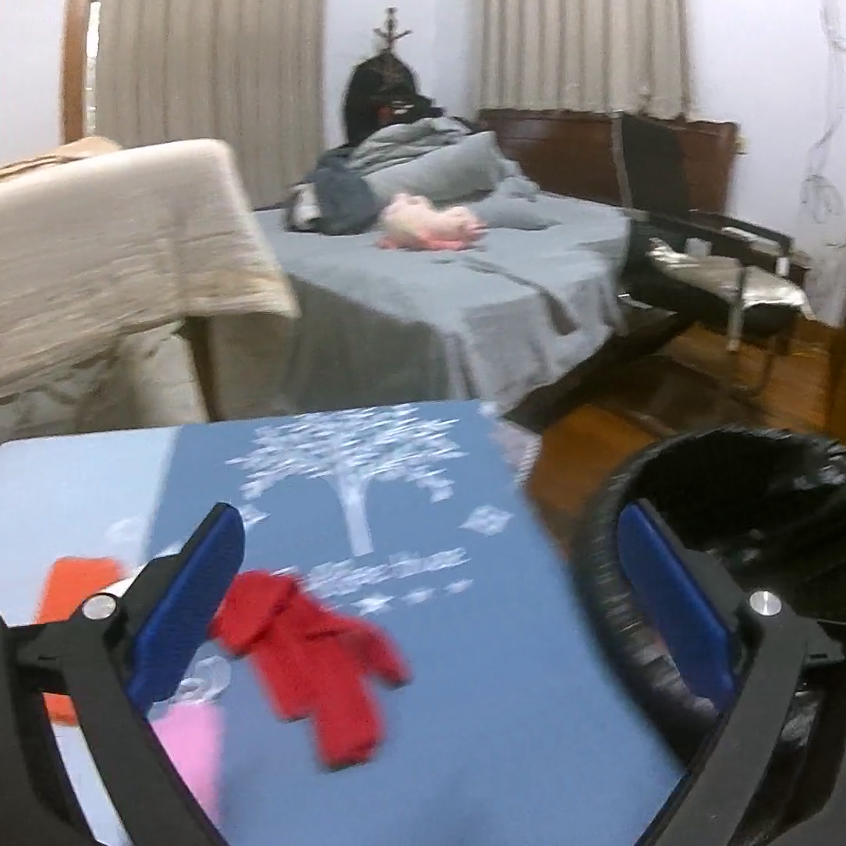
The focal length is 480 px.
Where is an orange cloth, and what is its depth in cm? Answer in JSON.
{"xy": [72, 578], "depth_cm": 24.3}
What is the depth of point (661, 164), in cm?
130.8
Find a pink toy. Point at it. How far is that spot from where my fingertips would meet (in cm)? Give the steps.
Where the fingertips would meet: pixel (429, 493), depth ≈ 13.1 cm
Pink toy: pixel (411, 223), depth ≈ 129.5 cm
Ahead = object depth - fingertip depth = 129.5 - 13.1 = 116.4 cm
Right of the fingertips ≈ -5.4 cm
Down from the fingertips ≈ -44.2 cm
Straight-line distance = √(ahead² + right² + down²) = √(116.4² + (-5.4)² + (-44.2)²) = 124.6 cm
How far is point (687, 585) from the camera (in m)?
0.073
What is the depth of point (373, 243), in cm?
142.5
